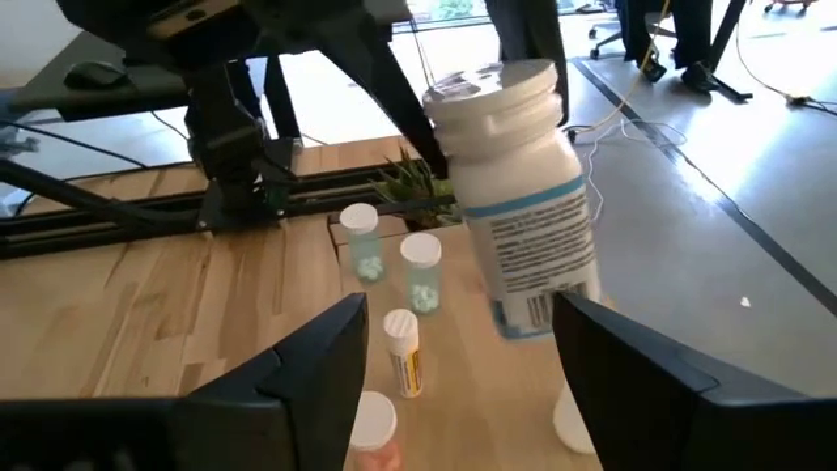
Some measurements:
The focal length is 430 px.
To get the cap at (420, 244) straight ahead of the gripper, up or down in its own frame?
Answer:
down
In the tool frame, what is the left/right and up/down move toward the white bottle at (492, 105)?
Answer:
right by 0.006 metres, up by 0.049 metres
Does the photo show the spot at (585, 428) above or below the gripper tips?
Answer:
below
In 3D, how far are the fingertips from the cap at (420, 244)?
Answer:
0.172 metres
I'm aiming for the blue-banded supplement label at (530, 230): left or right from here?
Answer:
right
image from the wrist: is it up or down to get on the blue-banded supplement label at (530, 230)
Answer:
up
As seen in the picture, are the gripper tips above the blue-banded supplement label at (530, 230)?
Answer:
no
